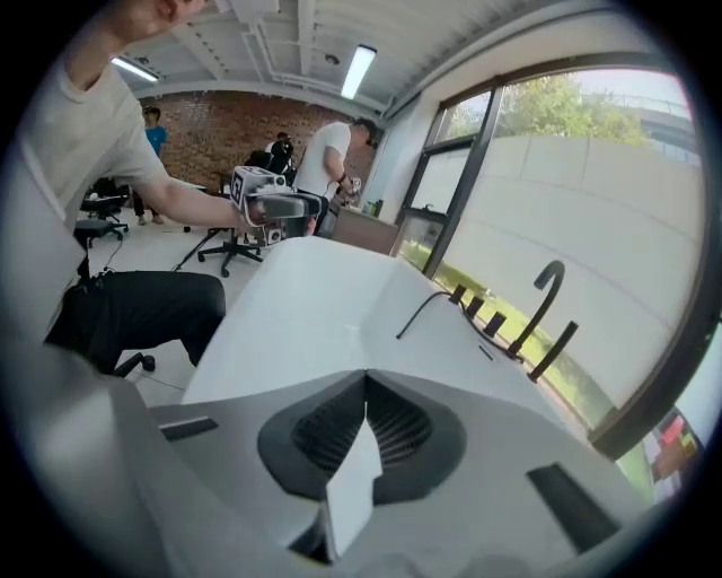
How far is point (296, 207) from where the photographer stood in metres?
0.248

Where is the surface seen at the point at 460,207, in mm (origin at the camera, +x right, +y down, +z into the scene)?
(891, -734, 1302)

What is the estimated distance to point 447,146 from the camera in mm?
1438

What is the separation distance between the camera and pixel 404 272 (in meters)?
0.929

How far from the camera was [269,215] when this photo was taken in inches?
10.59

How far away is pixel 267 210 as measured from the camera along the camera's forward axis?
265mm

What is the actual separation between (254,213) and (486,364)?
2.452 ft

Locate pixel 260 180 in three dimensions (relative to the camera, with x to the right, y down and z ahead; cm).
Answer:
(-19.7, -21.7, 27.5)

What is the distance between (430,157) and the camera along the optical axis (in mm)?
1802

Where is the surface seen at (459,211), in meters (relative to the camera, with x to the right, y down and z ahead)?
(0.884, -0.697, 1.319)

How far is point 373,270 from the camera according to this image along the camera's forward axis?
99.3 centimetres

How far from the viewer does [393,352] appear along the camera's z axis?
82.3cm

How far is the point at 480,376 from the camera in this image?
1.507 ft
